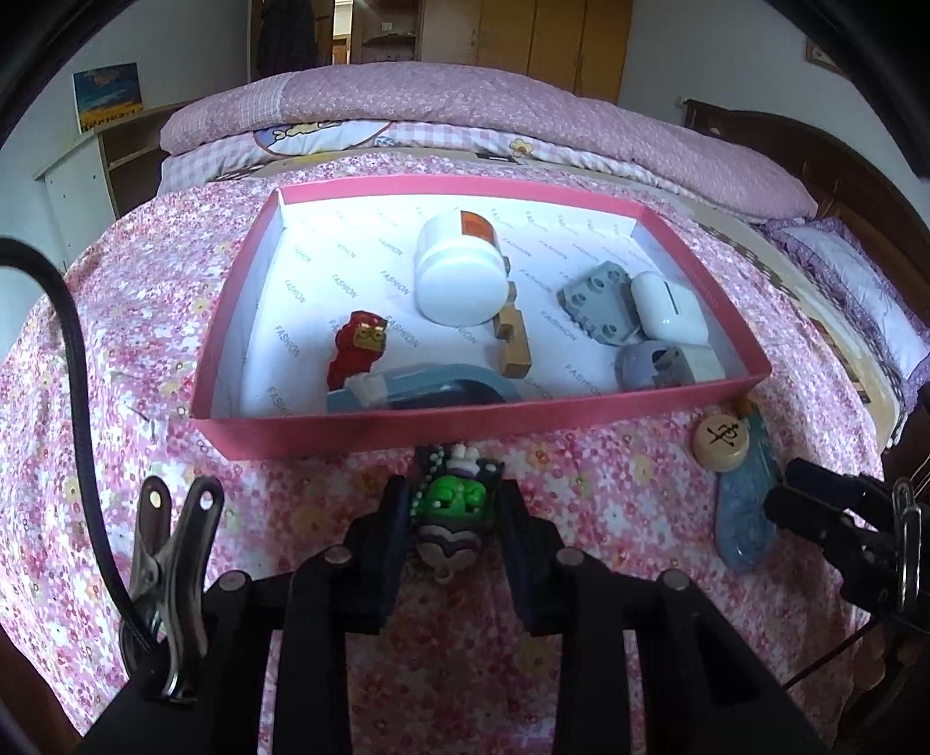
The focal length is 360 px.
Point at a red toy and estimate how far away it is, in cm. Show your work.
Position in the image: (360, 339)
Opposite edges: (337, 348), (379, 357)
Size in the image = sqrt((379 - 337)**2 + (357 - 348)**2) = 43 px
True size ~ 1.7 cm
Depth = focal length * true size / size in the image = 360 * 1.7 / 43 = 14.2 cm
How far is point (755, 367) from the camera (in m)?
0.156
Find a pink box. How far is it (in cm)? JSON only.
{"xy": [314, 434], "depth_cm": 10.8}
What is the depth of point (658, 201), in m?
0.444
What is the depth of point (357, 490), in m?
0.122
